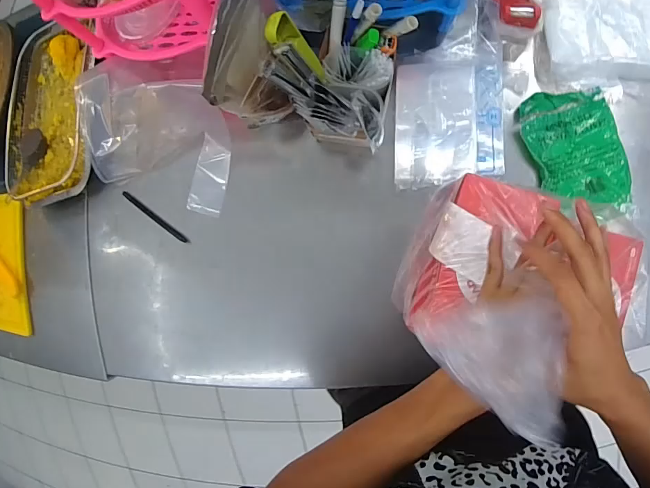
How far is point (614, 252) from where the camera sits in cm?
38.1

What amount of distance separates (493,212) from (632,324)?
34.3 centimetres

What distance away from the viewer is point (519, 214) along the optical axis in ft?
1.235

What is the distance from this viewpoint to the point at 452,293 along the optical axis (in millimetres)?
404

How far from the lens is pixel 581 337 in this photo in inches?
10.53

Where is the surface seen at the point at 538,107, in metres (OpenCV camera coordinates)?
(0.273, -0.180, 0.485)

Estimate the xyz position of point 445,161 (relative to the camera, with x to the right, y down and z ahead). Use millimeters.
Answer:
(147, -102, 502)

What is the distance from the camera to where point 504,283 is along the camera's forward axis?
0.353 m

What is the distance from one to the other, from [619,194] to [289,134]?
45.3 cm

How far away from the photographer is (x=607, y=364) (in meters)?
0.266

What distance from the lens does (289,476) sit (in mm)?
369

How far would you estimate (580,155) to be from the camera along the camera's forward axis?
0.484m

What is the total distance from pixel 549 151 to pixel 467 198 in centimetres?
19.1

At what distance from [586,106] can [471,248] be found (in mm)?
295

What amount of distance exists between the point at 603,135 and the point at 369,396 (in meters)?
0.504

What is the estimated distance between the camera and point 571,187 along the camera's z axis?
0.492 meters

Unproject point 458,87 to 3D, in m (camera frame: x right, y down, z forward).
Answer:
(0.162, -0.198, 0.494)
